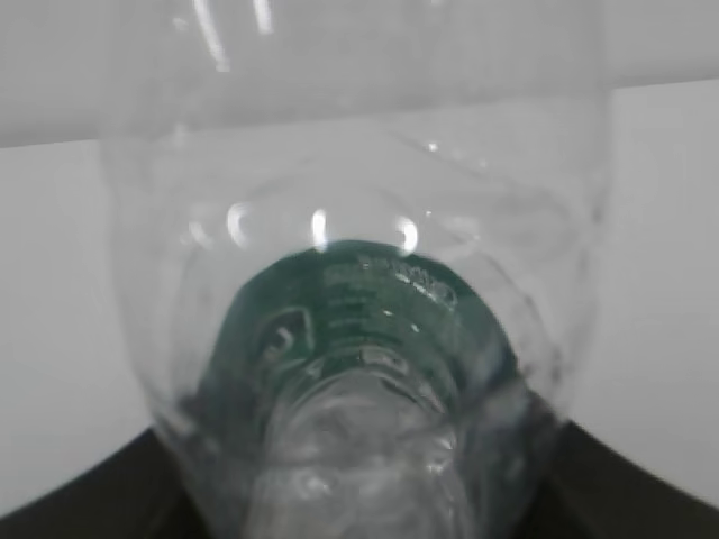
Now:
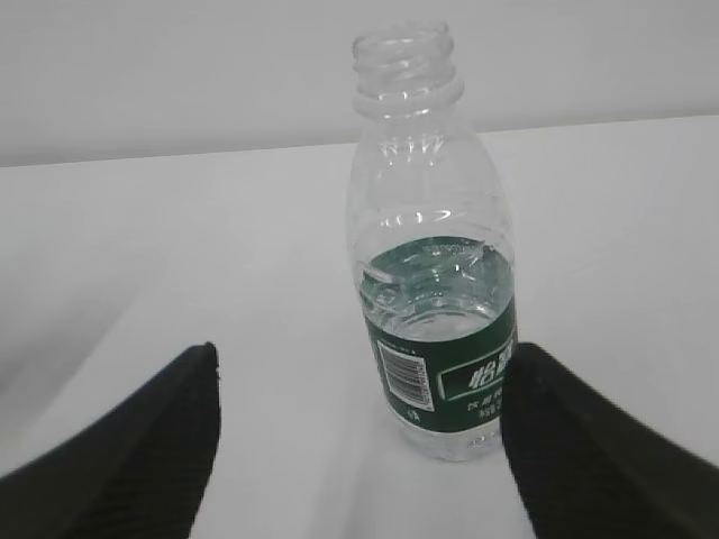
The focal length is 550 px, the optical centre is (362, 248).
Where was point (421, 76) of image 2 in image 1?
out of view
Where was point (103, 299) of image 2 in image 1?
out of view
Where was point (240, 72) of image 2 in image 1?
[56, 30]
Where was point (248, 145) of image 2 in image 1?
[83, 135]
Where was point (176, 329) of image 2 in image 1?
out of view
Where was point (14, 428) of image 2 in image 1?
out of view
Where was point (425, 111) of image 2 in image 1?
out of view
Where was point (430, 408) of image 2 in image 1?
out of view
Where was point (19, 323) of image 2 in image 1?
out of view
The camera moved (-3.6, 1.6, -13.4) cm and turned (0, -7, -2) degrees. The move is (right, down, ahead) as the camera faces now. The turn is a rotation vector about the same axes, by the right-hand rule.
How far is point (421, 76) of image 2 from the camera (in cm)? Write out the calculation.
Match in image 1: out of view, so can't triangulate
Estimated depth ≈ 15.0 cm
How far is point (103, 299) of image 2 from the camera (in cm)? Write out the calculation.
Match in image 1: out of view, so can't triangulate
Estimated depth ≈ 37.2 cm
